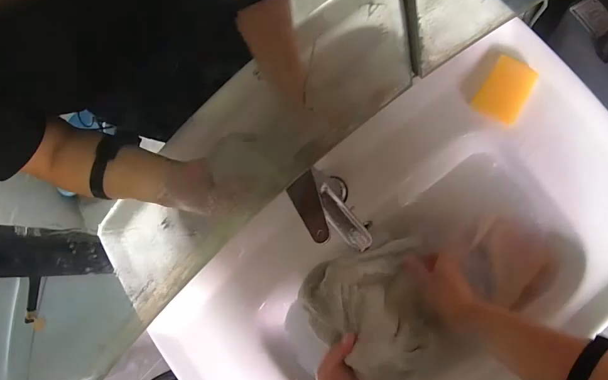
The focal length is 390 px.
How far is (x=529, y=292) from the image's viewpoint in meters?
0.514

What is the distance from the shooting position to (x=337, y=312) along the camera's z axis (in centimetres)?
40.4

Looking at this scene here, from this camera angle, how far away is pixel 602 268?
42.5cm

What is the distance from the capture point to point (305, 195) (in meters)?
0.403

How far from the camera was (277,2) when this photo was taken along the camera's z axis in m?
0.490

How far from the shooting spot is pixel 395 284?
0.540 m

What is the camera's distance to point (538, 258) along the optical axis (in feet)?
1.663

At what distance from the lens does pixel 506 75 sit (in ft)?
1.675
